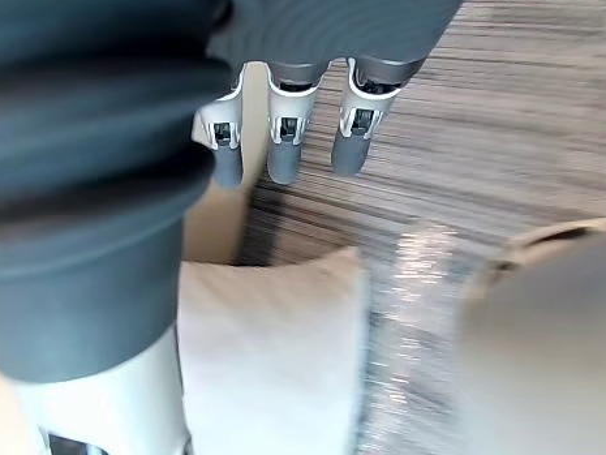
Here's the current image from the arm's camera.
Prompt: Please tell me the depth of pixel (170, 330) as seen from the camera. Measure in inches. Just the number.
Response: 2.9

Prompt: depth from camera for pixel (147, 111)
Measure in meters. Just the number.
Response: 0.052

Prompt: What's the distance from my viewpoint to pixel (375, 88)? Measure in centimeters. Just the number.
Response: 13.5

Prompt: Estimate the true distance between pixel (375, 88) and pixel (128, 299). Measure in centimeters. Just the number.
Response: 10.8

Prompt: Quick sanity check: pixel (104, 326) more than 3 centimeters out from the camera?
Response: Yes.

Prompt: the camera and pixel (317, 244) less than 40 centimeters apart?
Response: No.

